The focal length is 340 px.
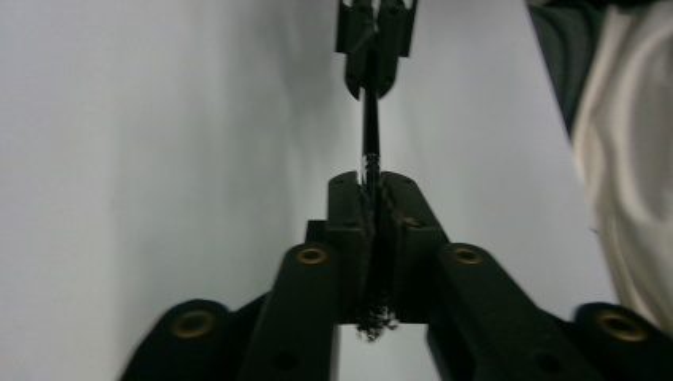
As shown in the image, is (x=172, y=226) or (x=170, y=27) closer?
(x=172, y=226)

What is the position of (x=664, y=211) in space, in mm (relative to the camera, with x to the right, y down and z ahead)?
(212, 14, 219)

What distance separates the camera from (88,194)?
8.41 inches

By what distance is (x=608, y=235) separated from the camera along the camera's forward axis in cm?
24.0

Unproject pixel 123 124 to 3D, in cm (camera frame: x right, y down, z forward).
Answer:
(-13.8, -4.3, 22.3)

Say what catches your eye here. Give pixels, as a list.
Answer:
- rod (369,135)

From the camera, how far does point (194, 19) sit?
0.784 feet

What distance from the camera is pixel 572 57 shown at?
0.287m

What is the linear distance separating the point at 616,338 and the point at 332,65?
0.703 ft

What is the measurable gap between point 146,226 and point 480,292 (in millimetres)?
205

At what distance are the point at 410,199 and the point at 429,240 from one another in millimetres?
16

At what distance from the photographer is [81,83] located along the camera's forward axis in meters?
0.228

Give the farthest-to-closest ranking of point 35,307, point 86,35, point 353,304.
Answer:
point 86,35
point 35,307
point 353,304

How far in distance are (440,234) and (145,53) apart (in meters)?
0.242

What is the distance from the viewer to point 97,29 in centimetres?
23.6

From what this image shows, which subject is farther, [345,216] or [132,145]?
[132,145]

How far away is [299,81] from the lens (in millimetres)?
231

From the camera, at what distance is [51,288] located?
0.202 metres
